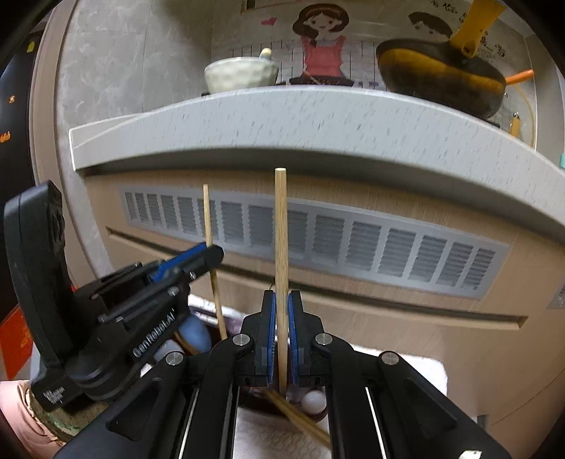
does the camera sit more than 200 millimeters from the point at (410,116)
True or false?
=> False
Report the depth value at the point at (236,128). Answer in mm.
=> Approx. 171 millimeters
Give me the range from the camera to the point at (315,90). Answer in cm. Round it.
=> Approx. 14 centimeters
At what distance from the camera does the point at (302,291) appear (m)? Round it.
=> Approx. 0.28 meters
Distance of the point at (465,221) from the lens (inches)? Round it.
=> Approx. 6 inches
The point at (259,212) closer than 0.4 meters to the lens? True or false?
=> True
